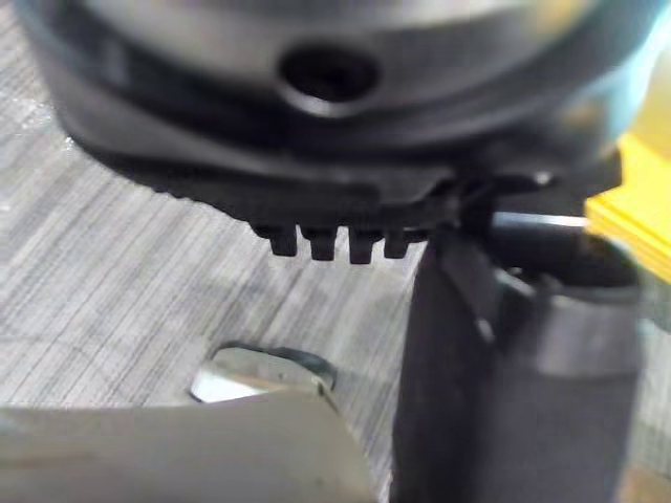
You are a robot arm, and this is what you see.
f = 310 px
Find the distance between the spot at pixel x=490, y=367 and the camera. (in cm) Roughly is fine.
5
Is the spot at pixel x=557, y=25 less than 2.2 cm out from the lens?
no
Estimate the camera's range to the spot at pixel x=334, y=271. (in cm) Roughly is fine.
59
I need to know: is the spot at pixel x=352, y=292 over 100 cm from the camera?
no
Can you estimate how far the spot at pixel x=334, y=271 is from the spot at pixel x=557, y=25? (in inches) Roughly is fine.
22
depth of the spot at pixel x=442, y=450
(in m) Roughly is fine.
0.06
